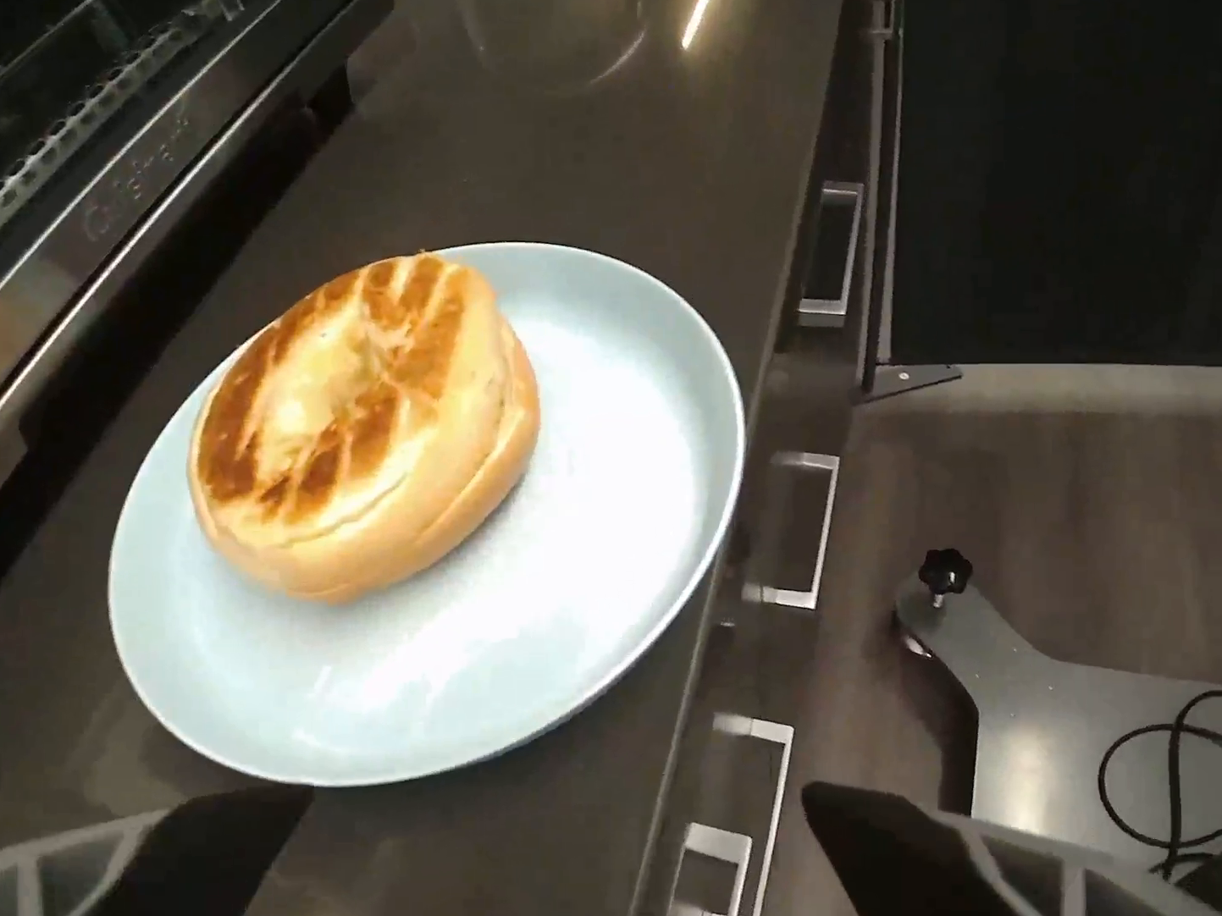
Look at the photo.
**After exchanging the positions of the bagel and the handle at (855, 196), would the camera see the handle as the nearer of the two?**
yes

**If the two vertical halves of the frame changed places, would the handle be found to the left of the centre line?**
yes

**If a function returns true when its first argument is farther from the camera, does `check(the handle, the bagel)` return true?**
yes

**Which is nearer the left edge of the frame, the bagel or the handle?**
the bagel

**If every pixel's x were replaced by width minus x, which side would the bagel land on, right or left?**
right

